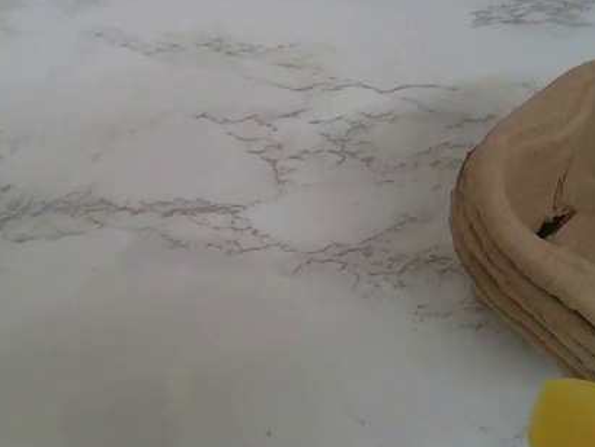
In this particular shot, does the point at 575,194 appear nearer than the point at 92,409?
No

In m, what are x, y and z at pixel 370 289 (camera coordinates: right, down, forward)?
(0.027, 0.025, 0.219)

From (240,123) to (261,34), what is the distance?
6.0 cm

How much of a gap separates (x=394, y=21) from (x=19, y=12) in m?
0.20

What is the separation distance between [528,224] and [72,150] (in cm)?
18.5

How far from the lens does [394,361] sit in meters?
0.20

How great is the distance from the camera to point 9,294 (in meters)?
0.20

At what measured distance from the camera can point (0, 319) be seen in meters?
0.20

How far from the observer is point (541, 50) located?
0.975ft

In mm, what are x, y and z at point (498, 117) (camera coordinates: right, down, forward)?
(91, -48, 270)

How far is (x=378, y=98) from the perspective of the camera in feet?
0.89

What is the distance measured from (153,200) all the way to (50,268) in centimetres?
4.9

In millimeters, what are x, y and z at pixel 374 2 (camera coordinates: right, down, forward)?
(40, -118, 309)

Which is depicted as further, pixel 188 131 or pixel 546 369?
pixel 188 131

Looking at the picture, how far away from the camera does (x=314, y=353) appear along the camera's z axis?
8.02 inches

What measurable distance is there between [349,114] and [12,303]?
16.5 cm

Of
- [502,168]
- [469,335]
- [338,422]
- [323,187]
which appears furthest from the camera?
[323,187]

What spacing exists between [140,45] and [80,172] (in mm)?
81

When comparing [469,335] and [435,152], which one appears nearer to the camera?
[469,335]

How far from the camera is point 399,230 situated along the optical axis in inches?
9.21

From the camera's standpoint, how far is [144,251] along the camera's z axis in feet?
0.72

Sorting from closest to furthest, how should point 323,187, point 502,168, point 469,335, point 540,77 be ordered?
point 502,168
point 469,335
point 323,187
point 540,77

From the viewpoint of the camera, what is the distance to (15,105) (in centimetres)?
25.3
